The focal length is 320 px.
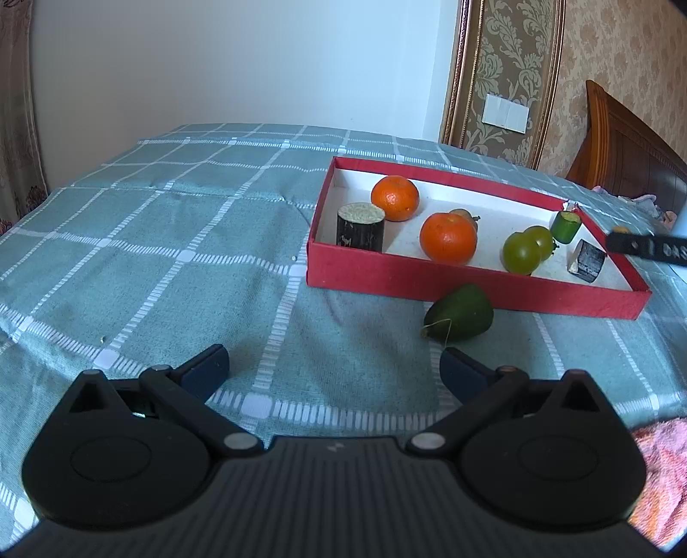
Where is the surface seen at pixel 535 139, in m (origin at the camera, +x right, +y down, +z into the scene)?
(0.650, -0.430, 0.828)

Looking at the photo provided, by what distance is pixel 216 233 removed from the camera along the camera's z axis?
0.25 meters

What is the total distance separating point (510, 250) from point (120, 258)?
31.2cm

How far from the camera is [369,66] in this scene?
730 mm

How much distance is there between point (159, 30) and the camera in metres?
0.57

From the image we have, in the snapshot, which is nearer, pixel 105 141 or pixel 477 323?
pixel 477 323

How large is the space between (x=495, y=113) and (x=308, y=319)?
896mm

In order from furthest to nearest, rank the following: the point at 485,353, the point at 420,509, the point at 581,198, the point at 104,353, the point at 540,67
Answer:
1. the point at 540,67
2. the point at 581,198
3. the point at 485,353
4. the point at 104,353
5. the point at 420,509

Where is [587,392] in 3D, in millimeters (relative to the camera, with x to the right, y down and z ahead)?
(73, 35, 66)

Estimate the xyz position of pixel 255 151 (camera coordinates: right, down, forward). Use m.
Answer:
(-0.118, -0.180, 0.445)

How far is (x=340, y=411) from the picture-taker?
138 millimetres

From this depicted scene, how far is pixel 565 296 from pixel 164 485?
0.25 metres

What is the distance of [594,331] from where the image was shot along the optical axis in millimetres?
193

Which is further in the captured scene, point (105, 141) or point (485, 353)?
point (105, 141)

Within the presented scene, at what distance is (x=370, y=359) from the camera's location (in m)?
0.17

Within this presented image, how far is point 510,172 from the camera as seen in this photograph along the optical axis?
0.53 meters

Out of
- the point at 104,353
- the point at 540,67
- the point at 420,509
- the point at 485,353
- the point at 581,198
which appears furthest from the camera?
the point at 540,67

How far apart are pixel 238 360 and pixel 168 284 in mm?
84

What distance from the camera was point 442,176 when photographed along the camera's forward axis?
0.34 meters

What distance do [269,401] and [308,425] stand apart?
22 mm

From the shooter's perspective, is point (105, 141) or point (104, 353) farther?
point (105, 141)

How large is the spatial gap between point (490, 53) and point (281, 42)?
0.56 metres

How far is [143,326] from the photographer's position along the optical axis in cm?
16.3
